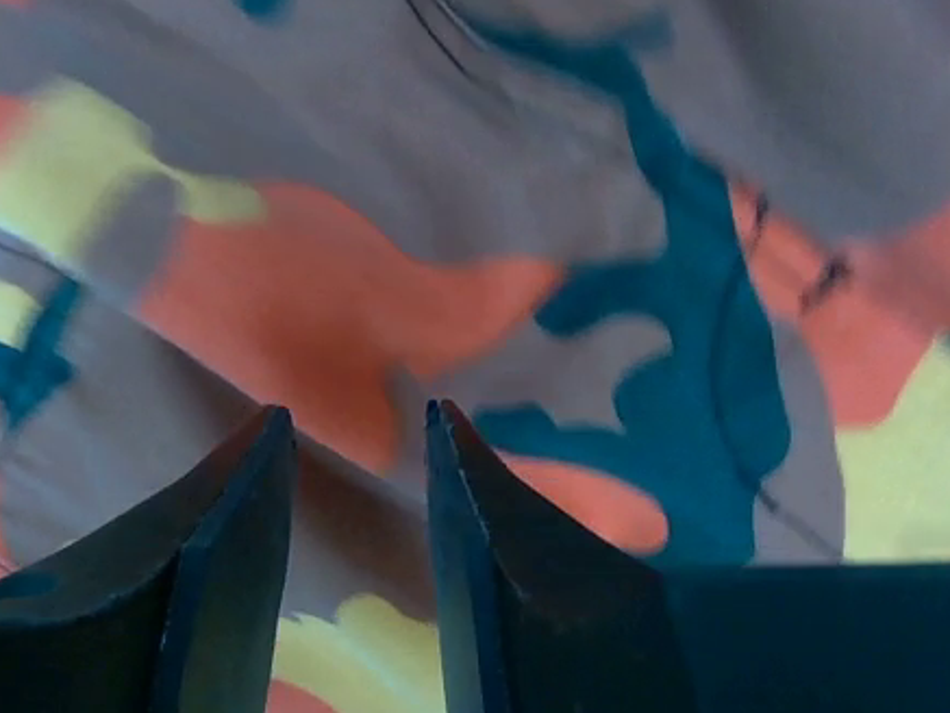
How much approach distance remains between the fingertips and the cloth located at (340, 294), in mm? Estimated 35 mm.
